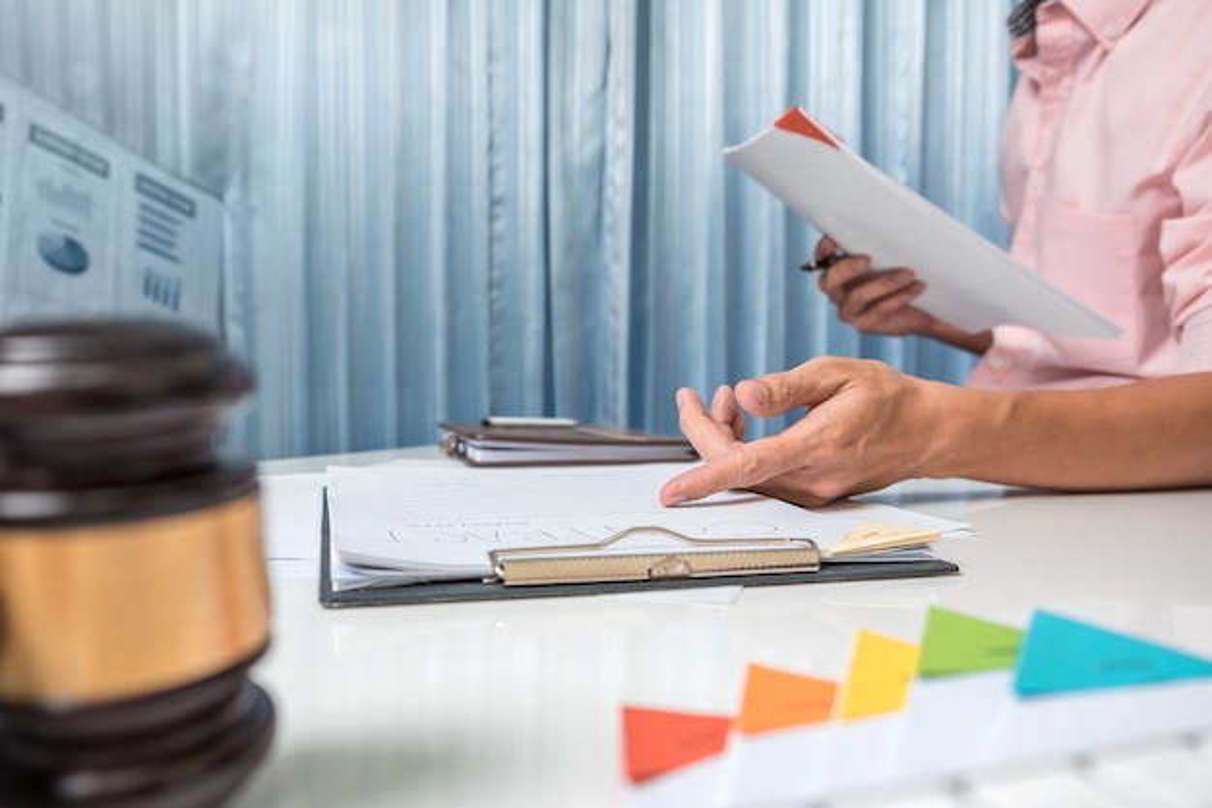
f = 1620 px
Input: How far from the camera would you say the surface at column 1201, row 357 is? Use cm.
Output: 91.4 centimetres
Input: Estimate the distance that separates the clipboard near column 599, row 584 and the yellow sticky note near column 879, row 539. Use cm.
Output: 11.5 centimetres
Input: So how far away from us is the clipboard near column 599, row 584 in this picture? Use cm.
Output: 57.4 centimetres
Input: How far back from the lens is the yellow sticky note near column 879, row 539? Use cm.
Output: 61.6 centimetres
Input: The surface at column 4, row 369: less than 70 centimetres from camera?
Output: Yes
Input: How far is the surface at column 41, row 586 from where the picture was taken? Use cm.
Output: 36.4 centimetres
